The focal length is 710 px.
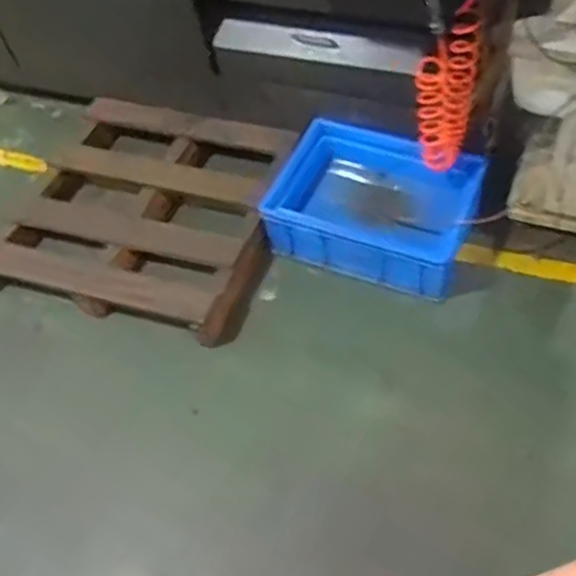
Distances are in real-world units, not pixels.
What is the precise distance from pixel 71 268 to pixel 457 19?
1.046m

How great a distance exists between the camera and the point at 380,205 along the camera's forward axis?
75.84 inches

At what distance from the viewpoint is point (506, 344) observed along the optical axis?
1.565m

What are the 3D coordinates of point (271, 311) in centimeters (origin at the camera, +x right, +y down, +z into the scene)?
(-3.5, 5.3, 167.2)

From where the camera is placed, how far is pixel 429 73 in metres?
1.410

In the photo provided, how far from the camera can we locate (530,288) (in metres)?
1.607

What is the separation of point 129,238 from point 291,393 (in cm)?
52.6

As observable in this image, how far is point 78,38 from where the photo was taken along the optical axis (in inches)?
77.76

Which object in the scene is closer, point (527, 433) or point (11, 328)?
point (527, 433)

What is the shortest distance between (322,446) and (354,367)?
19.0 cm

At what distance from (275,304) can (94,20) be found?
0.935m

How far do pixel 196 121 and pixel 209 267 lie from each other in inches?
18.96

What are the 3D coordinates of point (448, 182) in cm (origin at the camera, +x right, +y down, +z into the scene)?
(41.1, -27.2, 177.6)

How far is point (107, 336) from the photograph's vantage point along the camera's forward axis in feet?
5.601

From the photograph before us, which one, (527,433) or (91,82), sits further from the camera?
(91,82)

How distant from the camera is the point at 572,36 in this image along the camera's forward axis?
132.2 cm

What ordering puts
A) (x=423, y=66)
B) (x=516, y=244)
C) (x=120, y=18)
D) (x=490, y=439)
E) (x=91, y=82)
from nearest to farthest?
(x=423, y=66)
(x=490, y=439)
(x=516, y=244)
(x=120, y=18)
(x=91, y=82)

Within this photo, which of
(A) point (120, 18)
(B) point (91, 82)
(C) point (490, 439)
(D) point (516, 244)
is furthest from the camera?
(B) point (91, 82)

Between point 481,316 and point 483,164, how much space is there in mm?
395

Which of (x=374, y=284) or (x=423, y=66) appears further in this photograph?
(x=374, y=284)

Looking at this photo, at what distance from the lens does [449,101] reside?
1.547 meters

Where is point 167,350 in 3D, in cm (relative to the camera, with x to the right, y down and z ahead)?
(-27.3, 14.2, 167.6)

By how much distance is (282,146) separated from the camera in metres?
1.873
